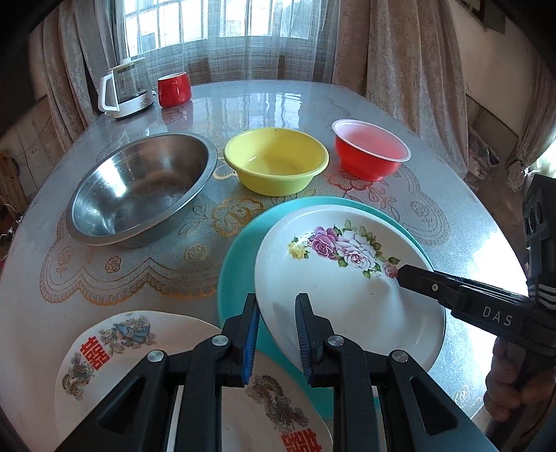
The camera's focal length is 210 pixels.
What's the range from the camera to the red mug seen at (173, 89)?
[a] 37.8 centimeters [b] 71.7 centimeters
[a] 37.8 centimeters
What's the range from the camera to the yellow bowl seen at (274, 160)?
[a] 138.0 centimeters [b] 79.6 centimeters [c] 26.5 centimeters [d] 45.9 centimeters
[c] 26.5 centimeters
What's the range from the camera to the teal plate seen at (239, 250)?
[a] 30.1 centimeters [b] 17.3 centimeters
[b] 17.3 centimeters
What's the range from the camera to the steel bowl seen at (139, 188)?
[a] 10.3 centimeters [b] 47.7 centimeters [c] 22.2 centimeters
[c] 22.2 centimeters
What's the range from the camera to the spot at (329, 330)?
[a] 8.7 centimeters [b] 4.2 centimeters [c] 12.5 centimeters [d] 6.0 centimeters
[a] 8.7 centimeters
